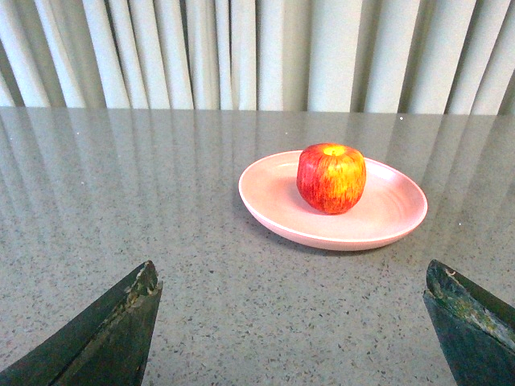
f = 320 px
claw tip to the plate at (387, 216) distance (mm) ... 260
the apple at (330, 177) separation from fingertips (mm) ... 202
